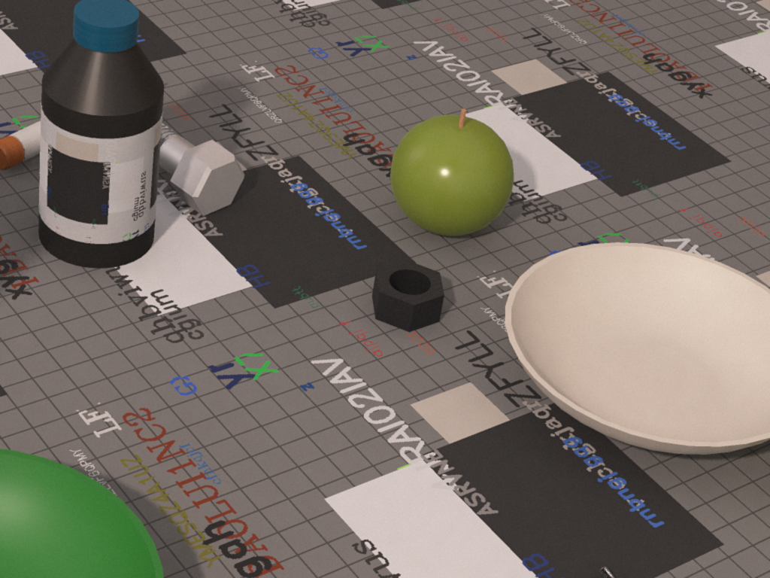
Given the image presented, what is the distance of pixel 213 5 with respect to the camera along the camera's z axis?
3.737 feet

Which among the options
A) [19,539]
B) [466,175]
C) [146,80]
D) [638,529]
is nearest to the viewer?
[19,539]

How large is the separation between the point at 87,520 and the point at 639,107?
501 millimetres

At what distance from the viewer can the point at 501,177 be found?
3.098ft

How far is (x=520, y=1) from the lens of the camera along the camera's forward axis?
119.7cm

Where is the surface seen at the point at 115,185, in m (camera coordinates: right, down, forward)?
(-0.129, -0.049, 0.883)

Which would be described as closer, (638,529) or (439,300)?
(638,529)

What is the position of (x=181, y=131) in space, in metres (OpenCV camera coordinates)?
(-0.112, -0.087, 1.020)

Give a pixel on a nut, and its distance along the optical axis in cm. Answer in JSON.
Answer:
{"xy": [407, 296], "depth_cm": 89.6}

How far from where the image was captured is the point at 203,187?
942 mm

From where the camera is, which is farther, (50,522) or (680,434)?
(680,434)

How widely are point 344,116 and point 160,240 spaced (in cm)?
16.7

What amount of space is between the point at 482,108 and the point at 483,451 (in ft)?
0.992

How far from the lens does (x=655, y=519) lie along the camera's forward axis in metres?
0.817

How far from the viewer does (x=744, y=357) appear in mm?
906

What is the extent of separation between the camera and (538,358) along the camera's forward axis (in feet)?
2.880

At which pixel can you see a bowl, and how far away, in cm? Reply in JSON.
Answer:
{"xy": [647, 345], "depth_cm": 91.1}

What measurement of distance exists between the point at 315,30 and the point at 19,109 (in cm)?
20.4

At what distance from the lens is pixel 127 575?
28.27 inches
